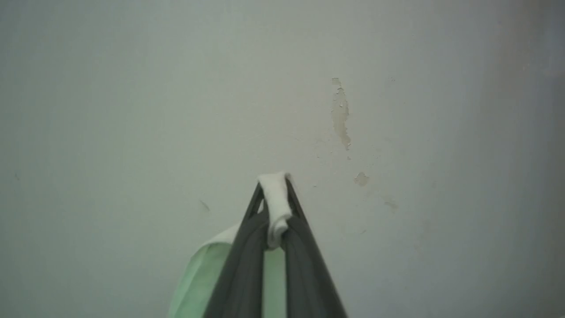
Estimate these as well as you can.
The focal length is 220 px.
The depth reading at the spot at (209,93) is 26.0 cm.
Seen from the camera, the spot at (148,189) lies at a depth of 23.7 cm.
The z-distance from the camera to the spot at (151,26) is 25.6 cm.
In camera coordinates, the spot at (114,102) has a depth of 25.4 cm.
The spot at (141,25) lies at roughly 25.6 cm from the camera.
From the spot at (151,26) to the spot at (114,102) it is 10.1 cm.
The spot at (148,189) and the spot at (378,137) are 28.6 cm apart.
